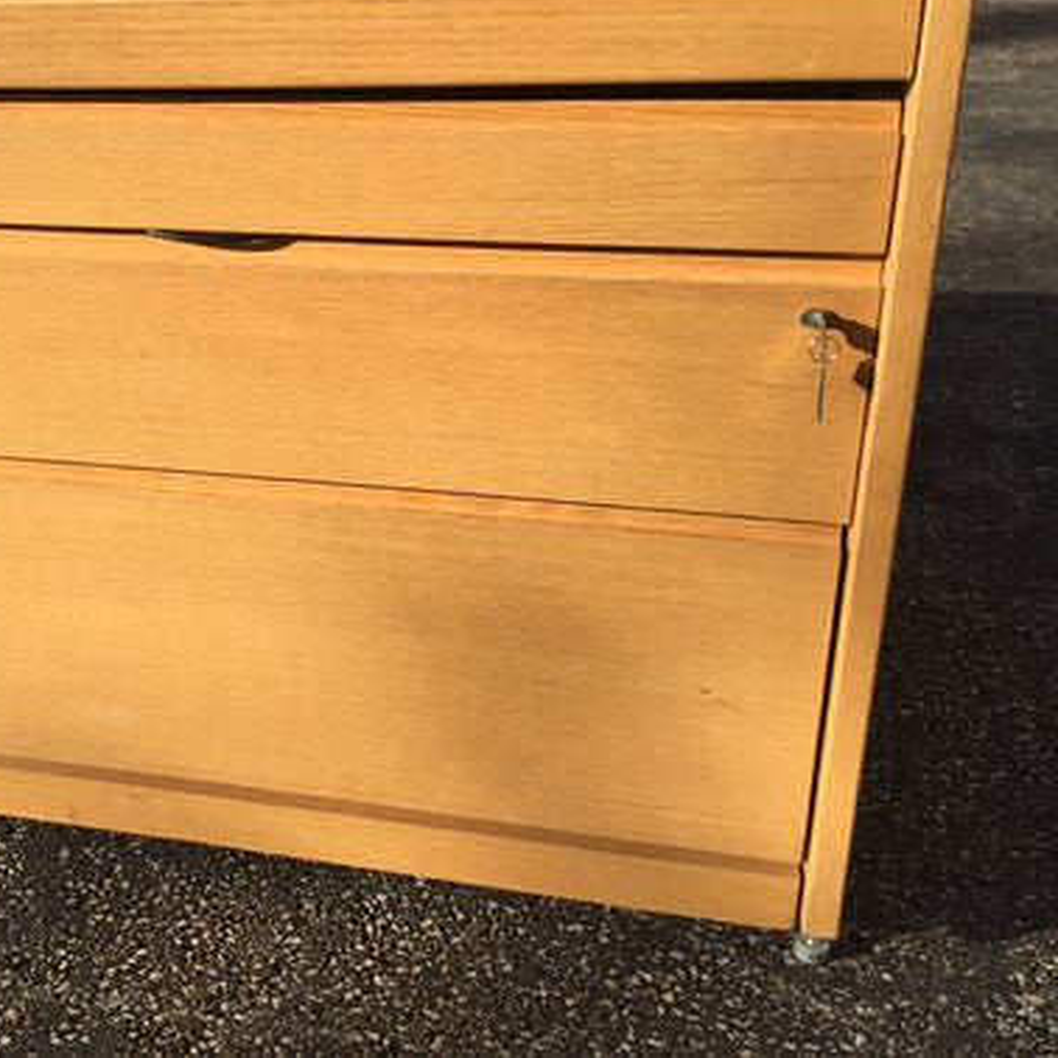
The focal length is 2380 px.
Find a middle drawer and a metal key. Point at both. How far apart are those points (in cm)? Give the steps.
Middle drawer: at (337, 362), depth ≈ 148.8 cm
Metal key: at (821, 351), depth ≈ 140.0 cm
Gap in the image plane ≈ 28.1 cm
Depth gap = 148.8 − 140.0 = 8.8 cm
Straight-line distance = √(gap in the image plane² + depth gap²) = √(28.1² + 8.8²) = 29.4 cm
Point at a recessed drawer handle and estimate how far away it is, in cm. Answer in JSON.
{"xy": [225, 239], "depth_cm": 148.8}
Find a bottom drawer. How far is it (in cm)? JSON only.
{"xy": [337, 645], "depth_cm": 157.4}
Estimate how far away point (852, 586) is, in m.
1.453
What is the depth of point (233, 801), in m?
1.670
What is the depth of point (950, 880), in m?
1.695
